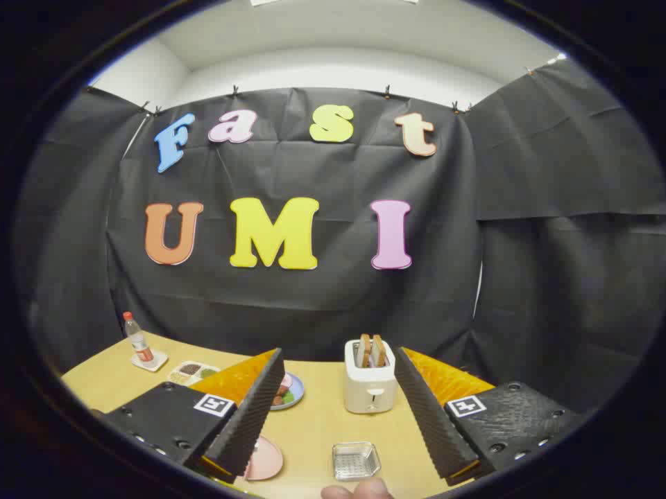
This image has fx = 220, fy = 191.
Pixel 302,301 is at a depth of 82.1cm.
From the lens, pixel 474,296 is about 79.3cm away.
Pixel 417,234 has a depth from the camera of 85.6cm.
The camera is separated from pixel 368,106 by 92.4cm.
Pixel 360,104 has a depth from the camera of 92.1cm.
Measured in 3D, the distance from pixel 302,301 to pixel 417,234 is 54.3cm.
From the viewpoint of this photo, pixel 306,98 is 90.3cm away.
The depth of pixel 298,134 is 89.7cm.
